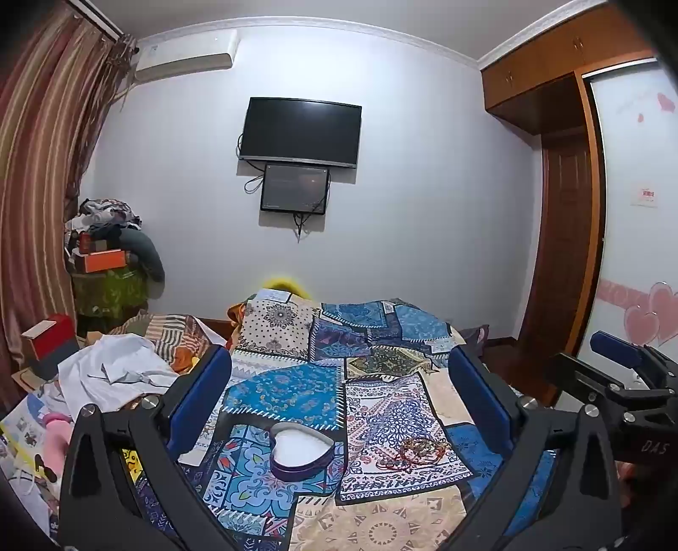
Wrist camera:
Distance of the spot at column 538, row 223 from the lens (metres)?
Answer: 1.82
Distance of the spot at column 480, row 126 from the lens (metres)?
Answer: 1.64
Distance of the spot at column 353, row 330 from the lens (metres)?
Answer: 0.93
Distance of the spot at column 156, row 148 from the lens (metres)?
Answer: 1.35
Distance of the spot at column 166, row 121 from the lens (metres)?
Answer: 1.32
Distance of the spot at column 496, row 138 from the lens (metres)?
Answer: 1.68
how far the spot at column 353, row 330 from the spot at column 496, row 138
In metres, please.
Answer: 1.99
